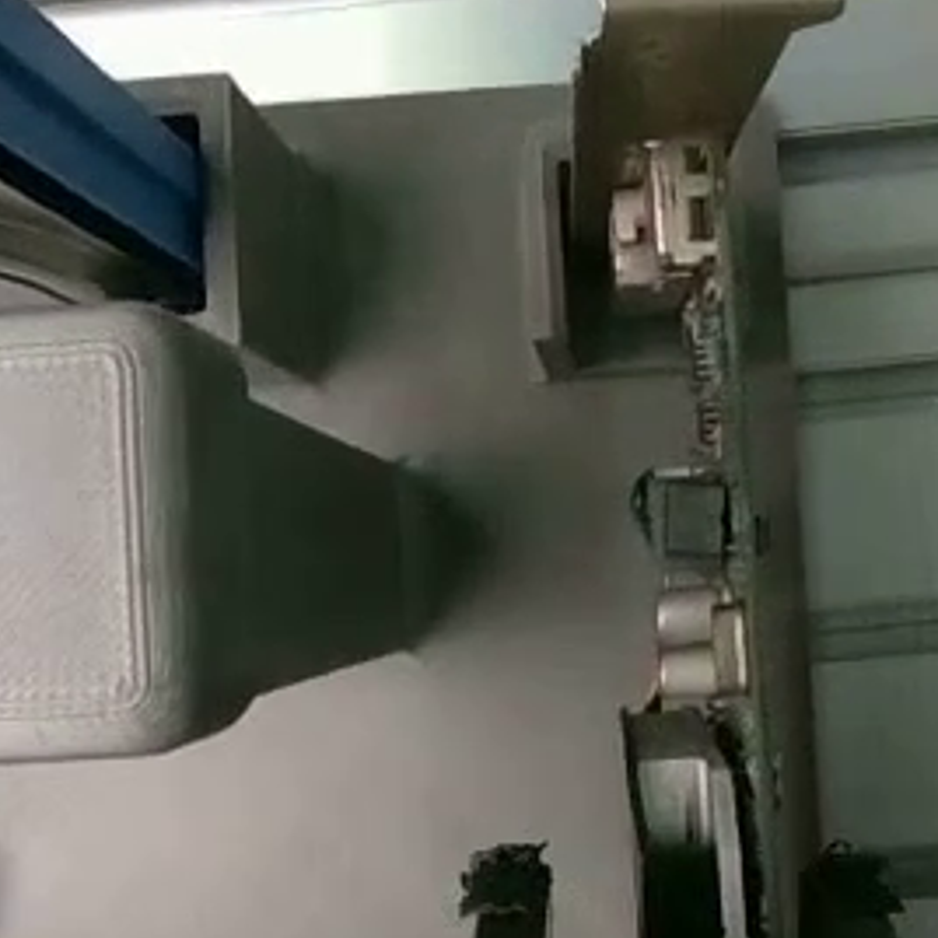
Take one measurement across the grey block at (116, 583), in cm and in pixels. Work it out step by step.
Actual span: about 2.8 cm
Edges: (101, 306), (126, 756)
Span in the image = sqrt((126 - 101)^2 + (756 - 306)^2) = 451 px
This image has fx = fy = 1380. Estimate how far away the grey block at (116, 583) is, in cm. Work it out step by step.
Distance from the camera = focal length * actual span / span in the image = 1380 * 2.8 / 451 = 8.6 cm
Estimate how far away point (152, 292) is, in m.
0.18
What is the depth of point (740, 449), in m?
0.15
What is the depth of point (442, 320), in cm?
22.5
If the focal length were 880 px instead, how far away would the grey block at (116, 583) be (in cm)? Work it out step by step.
Distance from the camera = focal length * actual span / span in the image = 880 * 2.8 / 451 = 5.5 cm
